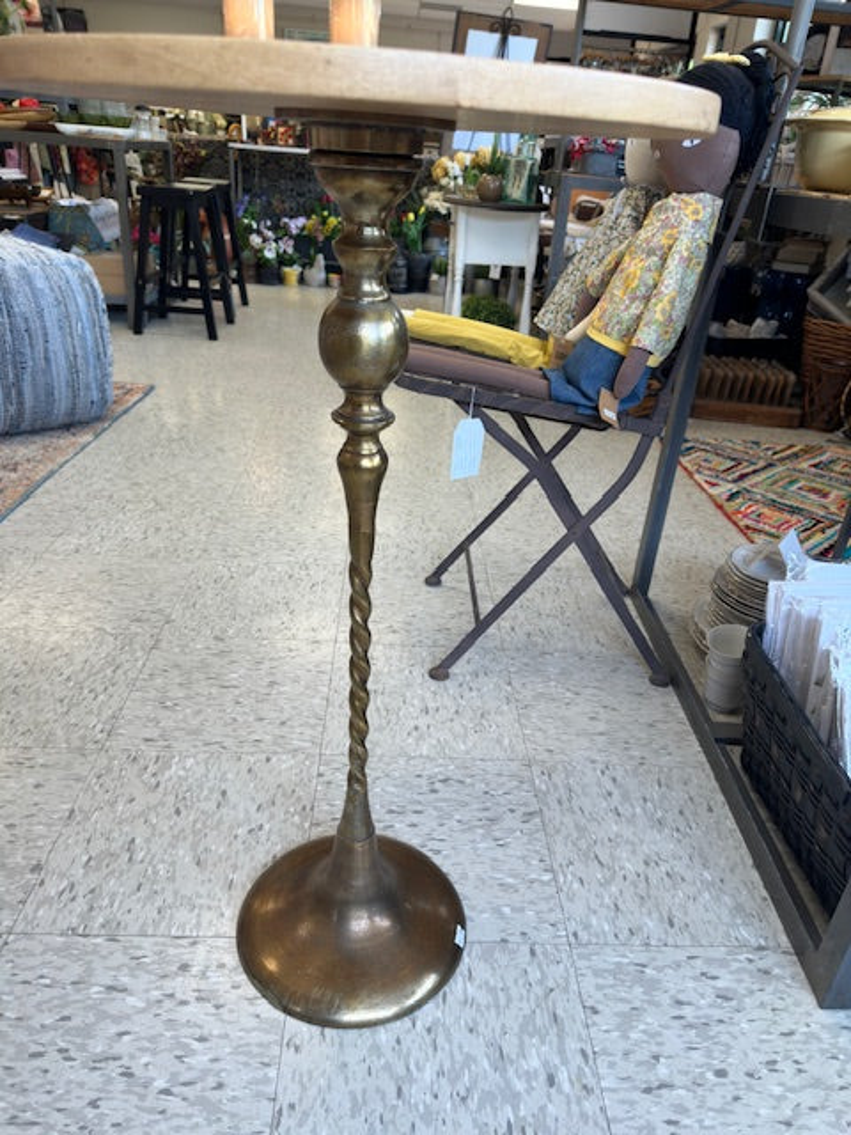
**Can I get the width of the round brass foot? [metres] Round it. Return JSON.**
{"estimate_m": 0.2}

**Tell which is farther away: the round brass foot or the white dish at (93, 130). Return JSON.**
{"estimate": "white dish"}

